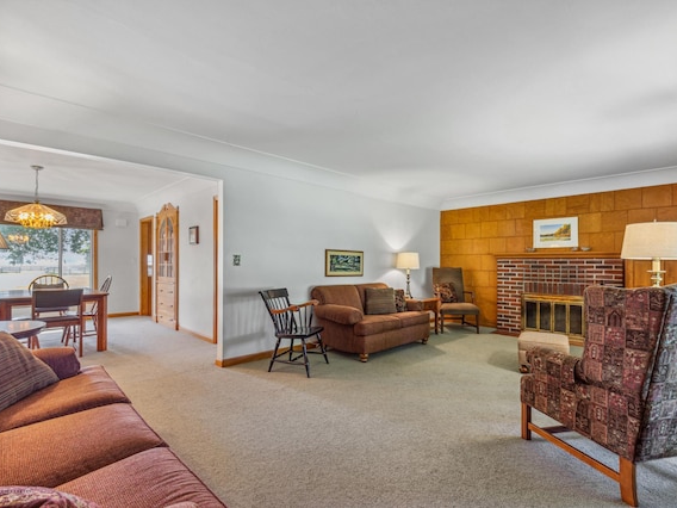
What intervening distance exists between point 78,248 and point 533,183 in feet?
27.7

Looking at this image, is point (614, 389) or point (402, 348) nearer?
point (614, 389)

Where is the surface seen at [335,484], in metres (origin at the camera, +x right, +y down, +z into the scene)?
(-0.01, 1.23, 1.87)

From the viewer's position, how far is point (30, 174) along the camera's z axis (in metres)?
5.16

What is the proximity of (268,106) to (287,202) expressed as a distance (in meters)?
1.81

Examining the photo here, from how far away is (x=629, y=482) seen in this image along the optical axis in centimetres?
167

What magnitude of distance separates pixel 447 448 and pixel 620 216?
4666 millimetres

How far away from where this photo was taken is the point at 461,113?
3.00 m

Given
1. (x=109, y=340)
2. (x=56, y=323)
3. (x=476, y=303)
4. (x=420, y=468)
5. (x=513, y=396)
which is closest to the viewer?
(x=420, y=468)

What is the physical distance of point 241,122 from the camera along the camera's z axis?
3231 mm

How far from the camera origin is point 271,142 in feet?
12.4

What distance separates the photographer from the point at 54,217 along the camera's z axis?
16.7 feet

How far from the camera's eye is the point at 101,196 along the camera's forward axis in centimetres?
664

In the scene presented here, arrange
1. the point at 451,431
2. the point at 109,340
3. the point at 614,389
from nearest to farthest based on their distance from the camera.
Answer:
the point at 614,389
the point at 451,431
the point at 109,340

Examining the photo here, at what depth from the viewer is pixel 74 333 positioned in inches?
183

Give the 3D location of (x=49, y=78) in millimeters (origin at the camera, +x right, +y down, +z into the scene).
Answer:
(-2023, -1232, 2487)

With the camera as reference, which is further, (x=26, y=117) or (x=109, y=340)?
(x=109, y=340)

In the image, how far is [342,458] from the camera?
2121mm

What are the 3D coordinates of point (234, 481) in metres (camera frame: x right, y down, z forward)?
(-0.57, 1.24, 1.91)

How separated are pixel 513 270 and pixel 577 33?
4.59 m

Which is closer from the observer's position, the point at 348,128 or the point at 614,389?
the point at 614,389

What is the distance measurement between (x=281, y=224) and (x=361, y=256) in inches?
61.3

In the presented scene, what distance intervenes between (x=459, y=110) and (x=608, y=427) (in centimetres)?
242
